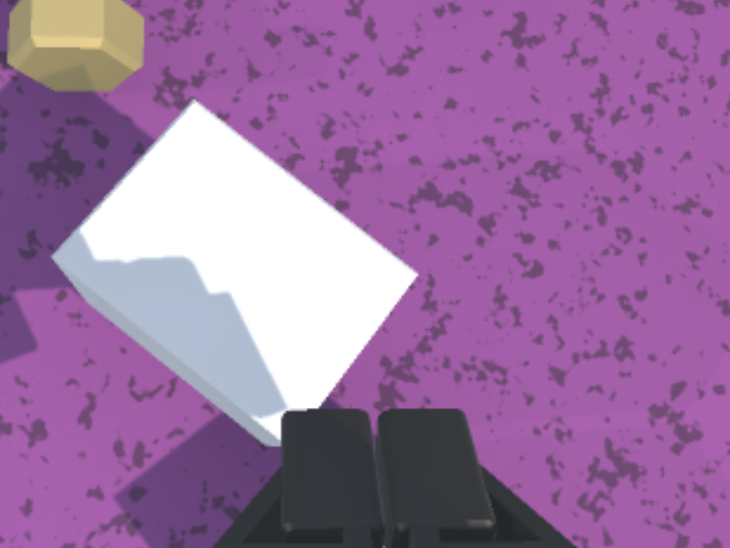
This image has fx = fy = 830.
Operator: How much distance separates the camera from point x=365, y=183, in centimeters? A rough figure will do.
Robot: 19
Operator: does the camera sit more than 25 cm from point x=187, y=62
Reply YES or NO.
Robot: NO
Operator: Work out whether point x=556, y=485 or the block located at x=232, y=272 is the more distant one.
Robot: point x=556, y=485
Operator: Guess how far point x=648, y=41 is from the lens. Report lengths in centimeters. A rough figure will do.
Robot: 22
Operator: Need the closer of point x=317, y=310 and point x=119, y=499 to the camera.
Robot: point x=317, y=310
